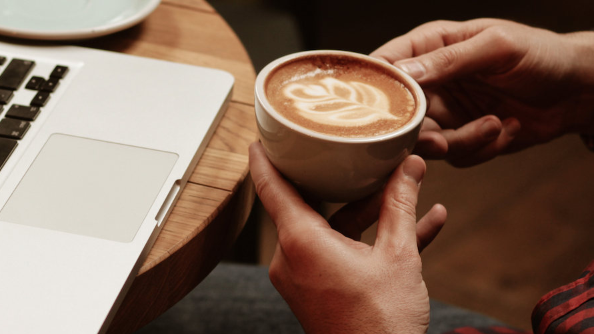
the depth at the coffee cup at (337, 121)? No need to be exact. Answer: approximately 21in
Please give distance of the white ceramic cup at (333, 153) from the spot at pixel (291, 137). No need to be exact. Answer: approximately 1in
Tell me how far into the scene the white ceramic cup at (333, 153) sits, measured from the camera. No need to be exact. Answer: approximately 19in
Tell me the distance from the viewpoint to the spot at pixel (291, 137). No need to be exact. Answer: approximately 19in
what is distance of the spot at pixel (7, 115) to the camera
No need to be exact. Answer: approximately 21in
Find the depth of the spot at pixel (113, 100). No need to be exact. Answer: approximately 22in
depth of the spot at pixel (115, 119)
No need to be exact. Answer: approximately 21in
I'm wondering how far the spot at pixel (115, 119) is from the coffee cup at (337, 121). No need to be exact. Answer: approximately 5in
